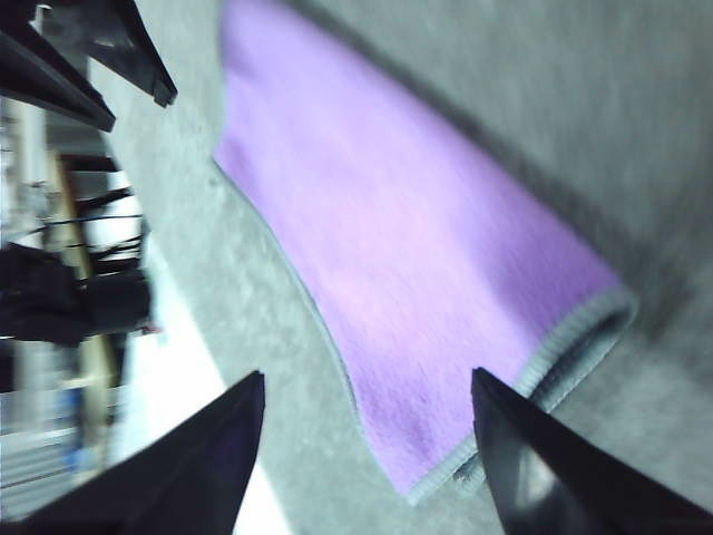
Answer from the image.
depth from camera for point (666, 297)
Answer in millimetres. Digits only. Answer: 126
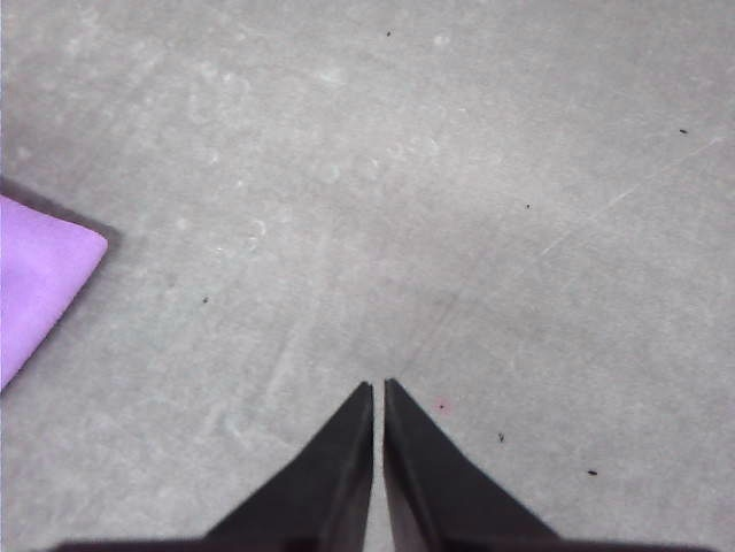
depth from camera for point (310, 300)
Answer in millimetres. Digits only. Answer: 324
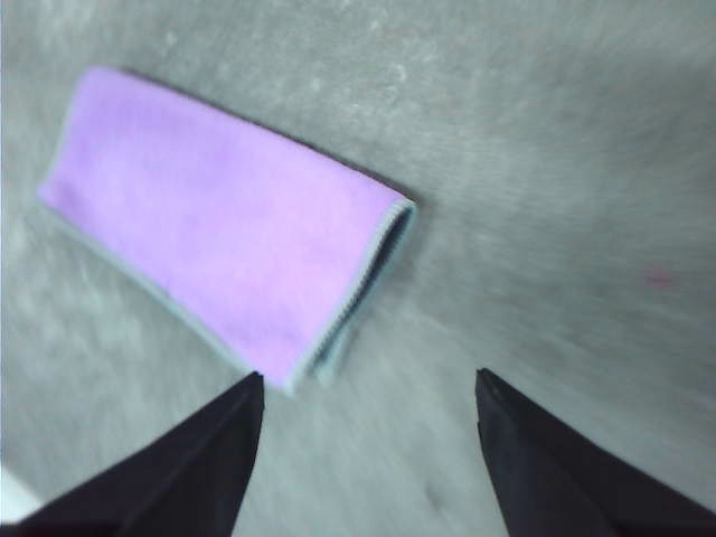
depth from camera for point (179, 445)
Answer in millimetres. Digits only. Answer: 88
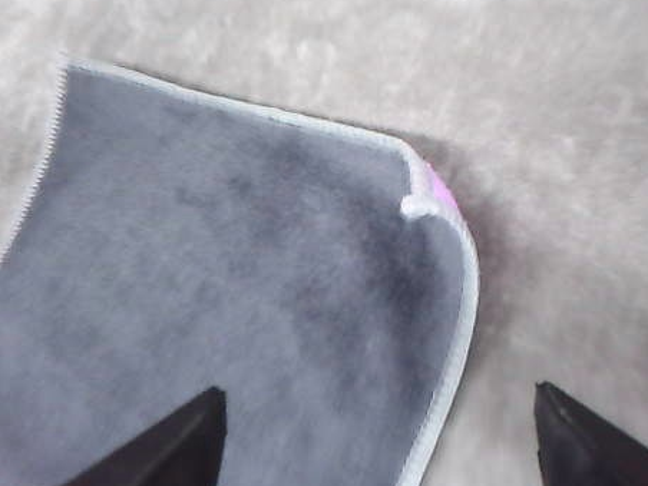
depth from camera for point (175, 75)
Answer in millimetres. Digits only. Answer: 320
